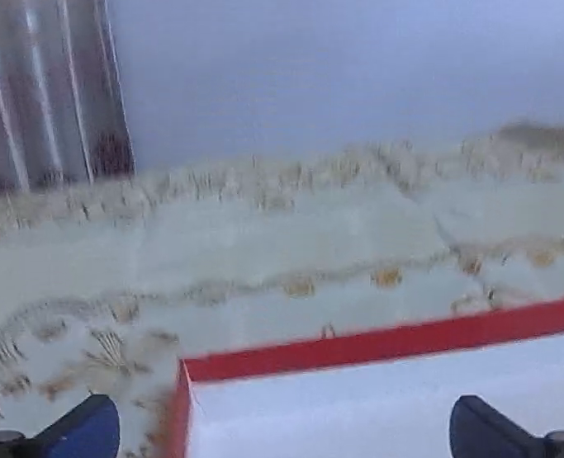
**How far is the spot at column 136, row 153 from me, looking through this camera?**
Approx. 132 centimeters.

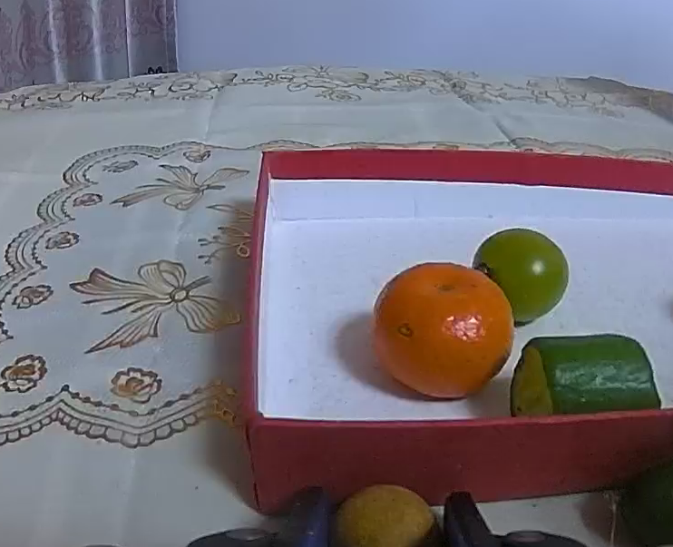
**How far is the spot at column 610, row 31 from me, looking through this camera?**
Approx. 106 centimeters.

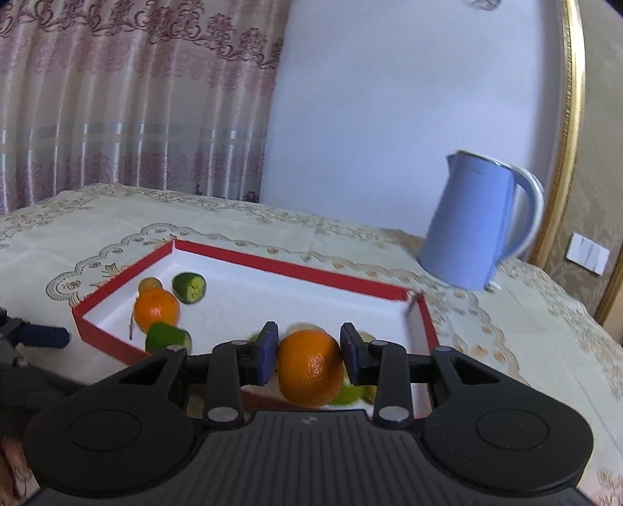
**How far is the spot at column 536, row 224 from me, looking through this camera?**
Approx. 37 centimeters.

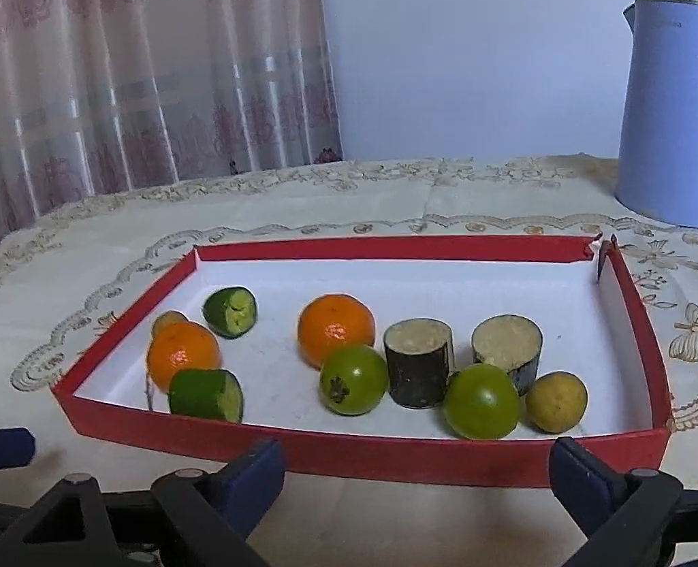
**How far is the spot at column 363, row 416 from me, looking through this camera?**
Approx. 25 centimeters.

